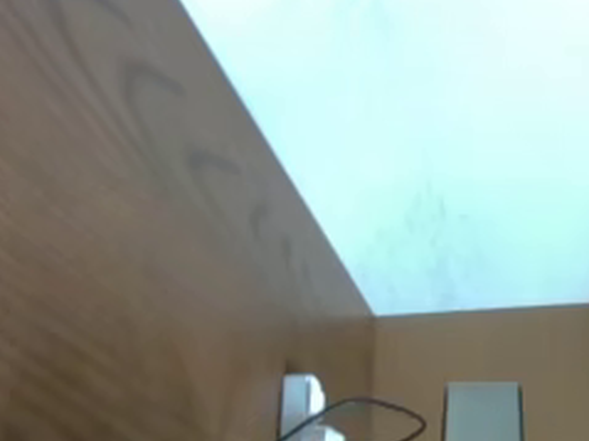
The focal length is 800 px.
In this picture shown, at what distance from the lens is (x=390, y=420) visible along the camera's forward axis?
1201mm

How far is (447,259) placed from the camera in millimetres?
1088

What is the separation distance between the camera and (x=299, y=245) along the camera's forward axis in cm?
92.5

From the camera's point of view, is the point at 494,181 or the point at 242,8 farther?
the point at 494,181

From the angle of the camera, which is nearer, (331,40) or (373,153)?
(331,40)

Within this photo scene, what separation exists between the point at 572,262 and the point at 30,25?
0.798 m

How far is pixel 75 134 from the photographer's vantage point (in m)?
0.506

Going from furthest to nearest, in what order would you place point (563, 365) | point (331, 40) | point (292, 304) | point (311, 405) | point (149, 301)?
point (563, 365), point (292, 304), point (311, 405), point (331, 40), point (149, 301)

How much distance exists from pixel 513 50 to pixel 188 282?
1.072 feet

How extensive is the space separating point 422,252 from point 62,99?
0.653m

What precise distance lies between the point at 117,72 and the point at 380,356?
80.2 centimetres

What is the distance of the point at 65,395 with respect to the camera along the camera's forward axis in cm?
46.9

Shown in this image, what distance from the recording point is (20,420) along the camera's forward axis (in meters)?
0.433

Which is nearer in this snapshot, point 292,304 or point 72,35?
point 72,35

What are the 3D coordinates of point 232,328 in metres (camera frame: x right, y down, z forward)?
(-0.050, 0.094, 0.717)

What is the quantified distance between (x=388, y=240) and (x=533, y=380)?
337 mm

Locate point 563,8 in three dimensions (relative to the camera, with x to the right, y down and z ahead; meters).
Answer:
(0.210, -0.169, 0.619)

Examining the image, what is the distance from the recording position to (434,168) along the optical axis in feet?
2.840

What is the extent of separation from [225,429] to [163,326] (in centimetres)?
13.5

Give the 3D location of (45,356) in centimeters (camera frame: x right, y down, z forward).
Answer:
(-12.7, 7.2, 45.6)

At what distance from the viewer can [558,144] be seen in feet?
2.605

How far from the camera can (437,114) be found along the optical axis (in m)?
0.772

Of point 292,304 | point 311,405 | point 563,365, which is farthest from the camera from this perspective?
point 563,365
